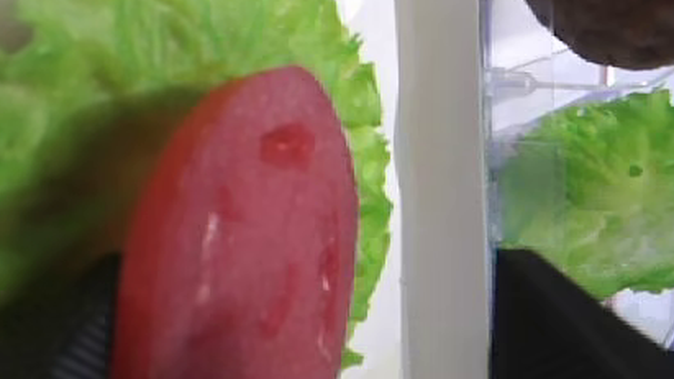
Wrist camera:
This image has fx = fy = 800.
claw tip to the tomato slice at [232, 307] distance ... 0.6 in
